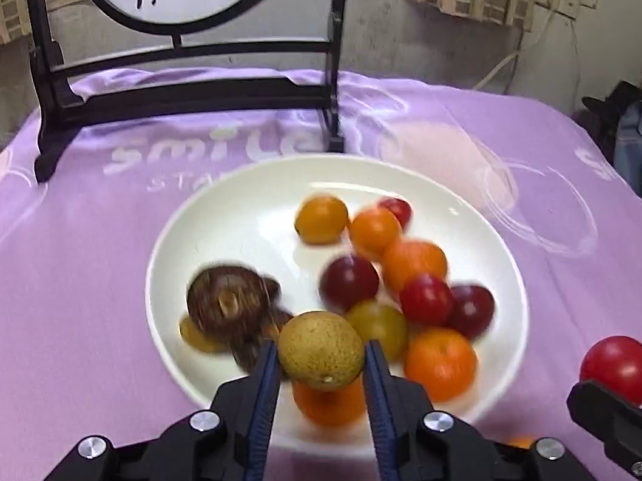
Sliding the red tomato at 616,363 straight sideways out of the frame, which way is the longer trip, right or left?
A) left B) right
-> A
If x increases rightward in the image, is the image x of the small round yellow-brown fruit at 320,349 minus the image x of the red tomato at 616,363 negative or positive?
A) negative B) positive
-> A
